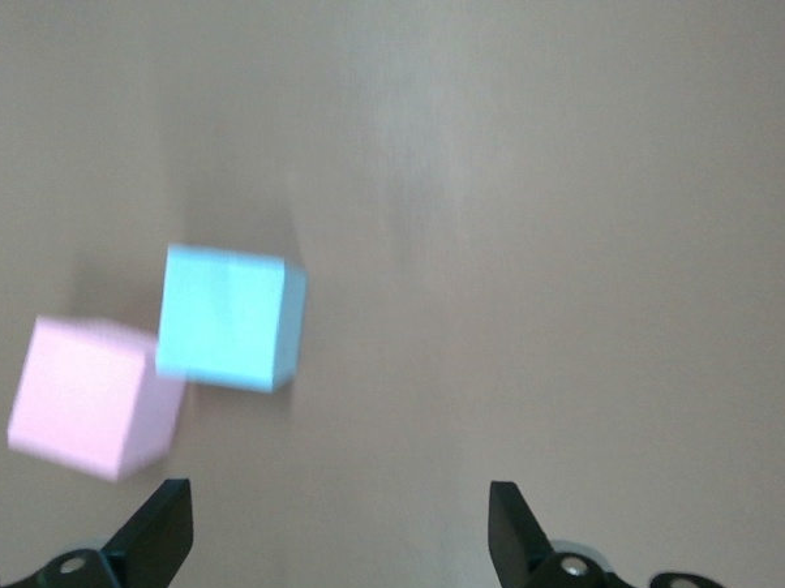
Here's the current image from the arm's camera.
Q1. How much should the end effector move right or left, up or down, and forward or back to get to the light blue block seen at (x=228, y=317)? [inches] Round it. Write numbers in words.
A1. Left two inches, then up two inches, then forward three inches

